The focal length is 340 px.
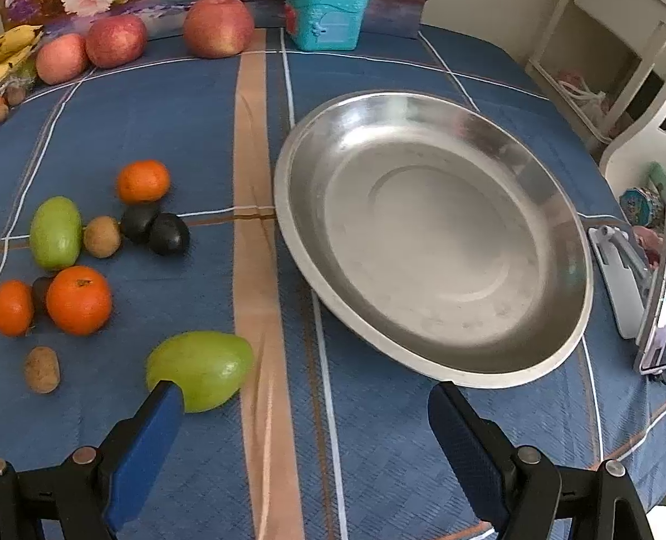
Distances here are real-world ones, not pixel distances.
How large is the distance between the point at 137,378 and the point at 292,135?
0.17 meters

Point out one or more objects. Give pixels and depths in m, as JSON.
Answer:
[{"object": "empty steel plate", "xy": [434, 250], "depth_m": 0.222}, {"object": "lone green mango", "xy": [200, 378], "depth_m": 0.137}, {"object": "blue plaid table", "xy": [194, 467], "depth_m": 0.139}]

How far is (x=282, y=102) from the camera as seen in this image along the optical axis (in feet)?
0.85

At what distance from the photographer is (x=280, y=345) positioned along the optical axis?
0.583 ft

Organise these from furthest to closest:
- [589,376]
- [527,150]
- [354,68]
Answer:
[354,68] > [527,150] > [589,376]

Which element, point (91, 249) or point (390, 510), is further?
point (91, 249)

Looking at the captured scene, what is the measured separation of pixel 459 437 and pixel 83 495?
0.10 metres

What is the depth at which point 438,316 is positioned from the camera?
0.20 meters

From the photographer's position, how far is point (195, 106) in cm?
25.2

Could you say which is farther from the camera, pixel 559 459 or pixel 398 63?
pixel 398 63

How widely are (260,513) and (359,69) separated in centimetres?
38.2

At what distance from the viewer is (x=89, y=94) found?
0.26m

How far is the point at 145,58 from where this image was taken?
0.30 m

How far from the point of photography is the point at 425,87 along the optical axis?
0.32 m

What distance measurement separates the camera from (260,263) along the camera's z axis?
0.20 m

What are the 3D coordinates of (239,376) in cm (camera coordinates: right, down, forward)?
(-4.3, 4.9, 14.8)

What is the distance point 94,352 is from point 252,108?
0.22 metres

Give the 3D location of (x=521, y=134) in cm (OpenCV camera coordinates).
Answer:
(21.1, -15.2, 31.6)
